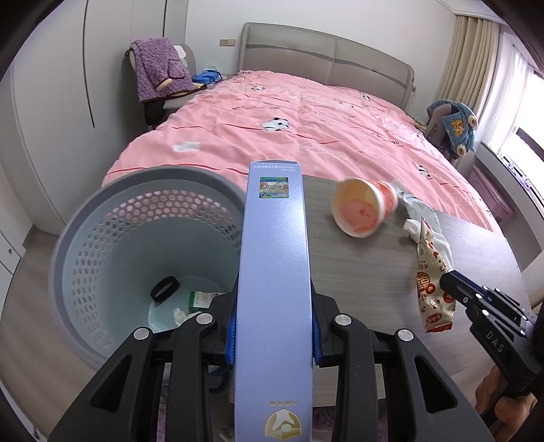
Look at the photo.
(1) Order the spot at [371, 281] and the spot at [424, 265] by distance to the camera: which is closest? Tell me briefly.
Solution: The spot at [424, 265], I think.
(2) Distance of the pink-quilted bed at [306, 119] from the lens? Tell me briefly.
Solution: The depth is 708 millimeters.
(3) Find a tipped red-and-white paper cup. Give the pixel, then the depth in millimetres.
Solution: [362, 213], 234 millimeters
